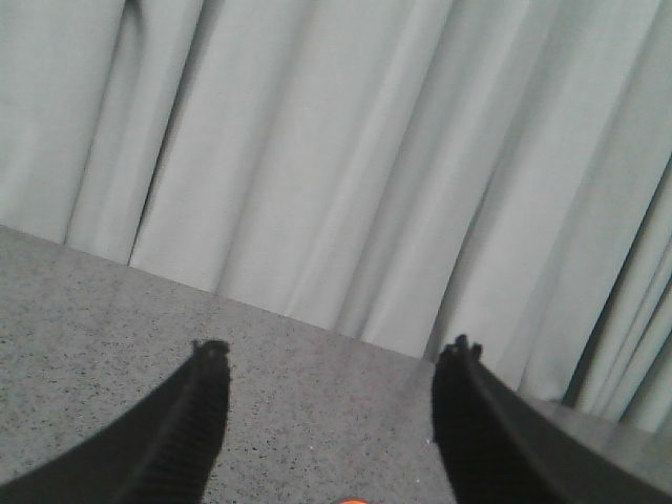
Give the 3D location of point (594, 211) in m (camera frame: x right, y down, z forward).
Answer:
(0.359, -0.027, 0.725)

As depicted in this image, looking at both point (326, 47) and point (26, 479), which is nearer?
point (26, 479)

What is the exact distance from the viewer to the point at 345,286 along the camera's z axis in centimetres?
65.7

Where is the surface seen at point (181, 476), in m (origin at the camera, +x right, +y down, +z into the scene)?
(-0.023, 0.037, 0.078)

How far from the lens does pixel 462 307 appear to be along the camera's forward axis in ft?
2.313

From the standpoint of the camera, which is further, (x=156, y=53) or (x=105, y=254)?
(x=105, y=254)

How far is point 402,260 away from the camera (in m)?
0.658

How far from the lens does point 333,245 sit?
627 millimetres

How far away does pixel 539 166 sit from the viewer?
2.179 ft

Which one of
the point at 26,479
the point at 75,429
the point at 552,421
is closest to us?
the point at 26,479

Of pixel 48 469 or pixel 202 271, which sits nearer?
pixel 48 469

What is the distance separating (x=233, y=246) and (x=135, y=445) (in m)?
0.580

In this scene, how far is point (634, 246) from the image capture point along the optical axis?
29.09 inches

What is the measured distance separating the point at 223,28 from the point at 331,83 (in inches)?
5.27

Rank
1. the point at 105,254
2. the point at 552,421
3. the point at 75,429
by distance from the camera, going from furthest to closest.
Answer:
the point at 552,421, the point at 105,254, the point at 75,429

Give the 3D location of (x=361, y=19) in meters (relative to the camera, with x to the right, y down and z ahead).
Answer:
(0.029, -0.243, 0.597)

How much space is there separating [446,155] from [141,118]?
0.356 metres

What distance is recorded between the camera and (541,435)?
0.078 meters

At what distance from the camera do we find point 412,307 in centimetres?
67.9

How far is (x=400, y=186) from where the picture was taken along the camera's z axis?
0.669m

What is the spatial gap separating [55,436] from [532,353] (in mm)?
652

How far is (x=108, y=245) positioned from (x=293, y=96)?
273mm
